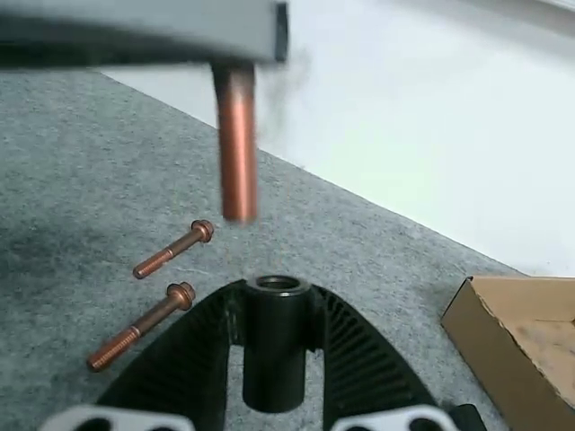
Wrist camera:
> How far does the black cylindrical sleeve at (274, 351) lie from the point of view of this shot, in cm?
11.4 centimeters.
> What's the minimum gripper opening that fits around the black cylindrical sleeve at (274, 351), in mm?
17 millimeters.
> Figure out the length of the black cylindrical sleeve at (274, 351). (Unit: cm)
3.9 centimeters.
